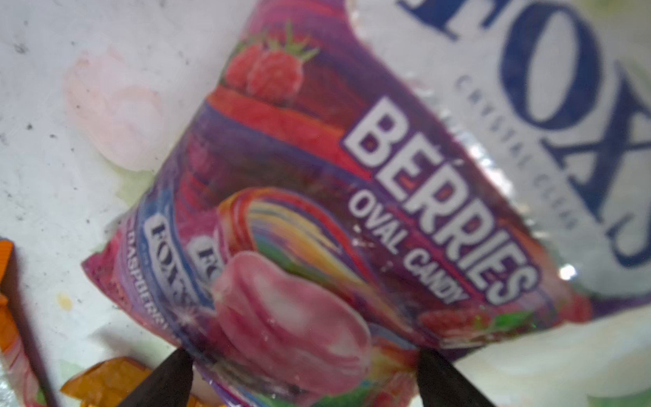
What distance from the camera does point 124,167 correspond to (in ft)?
0.31

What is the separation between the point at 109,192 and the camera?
9.7 cm

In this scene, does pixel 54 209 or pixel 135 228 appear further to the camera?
pixel 54 209

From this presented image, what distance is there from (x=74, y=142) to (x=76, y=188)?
0.67 inches

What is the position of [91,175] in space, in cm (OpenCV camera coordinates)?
(-9.3, -1.0, 9.5)

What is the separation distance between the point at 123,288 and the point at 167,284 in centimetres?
2.4

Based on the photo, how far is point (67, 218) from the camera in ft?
0.33

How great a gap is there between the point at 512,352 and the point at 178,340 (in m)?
0.12

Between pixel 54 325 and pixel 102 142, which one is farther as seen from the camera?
pixel 54 325

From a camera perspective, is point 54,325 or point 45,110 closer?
point 45,110

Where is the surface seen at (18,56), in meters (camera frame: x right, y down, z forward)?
(-0.112, -0.050, 0.087)

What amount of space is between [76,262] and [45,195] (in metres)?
0.03

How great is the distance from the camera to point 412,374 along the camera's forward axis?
3.39 inches

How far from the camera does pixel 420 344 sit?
7.7 cm

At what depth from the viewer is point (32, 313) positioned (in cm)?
11.2

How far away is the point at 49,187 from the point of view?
0.10 meters

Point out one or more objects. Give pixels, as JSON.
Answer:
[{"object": "purple bag", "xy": [320, 209]}]

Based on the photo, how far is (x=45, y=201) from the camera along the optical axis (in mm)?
99
